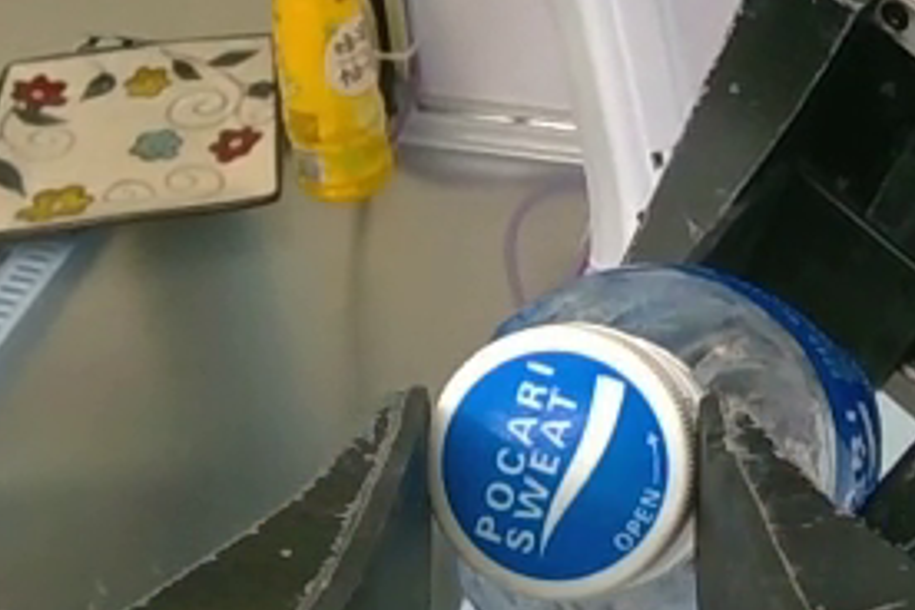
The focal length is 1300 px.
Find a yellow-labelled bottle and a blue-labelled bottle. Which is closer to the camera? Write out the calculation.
Yellow-labelled bottle: at (323, 21), depth ≈ 81.5 cm
Blue-labelled bottle: at (568, 422), depth ≈ 13.5 cm
Compare the depths: 13.5 < 81.5
Closer: blue-labelled bottle
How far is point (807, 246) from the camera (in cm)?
27.2
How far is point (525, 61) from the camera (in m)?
0.951
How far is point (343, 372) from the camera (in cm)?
78.6
